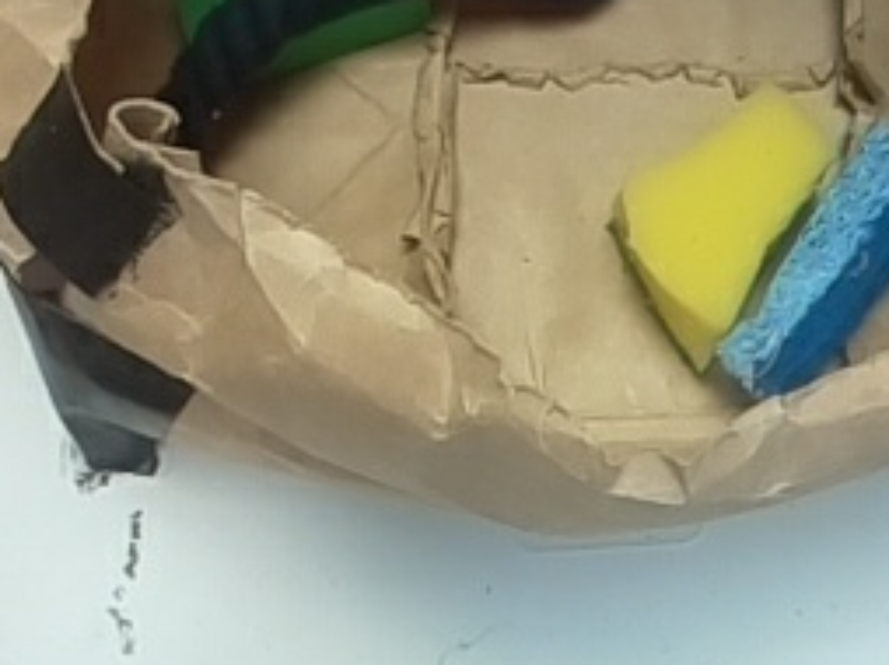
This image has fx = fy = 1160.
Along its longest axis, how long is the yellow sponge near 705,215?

6.0 centimeters

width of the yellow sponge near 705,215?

3.6 centimeters

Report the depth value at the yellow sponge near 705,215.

27.5 centimeters

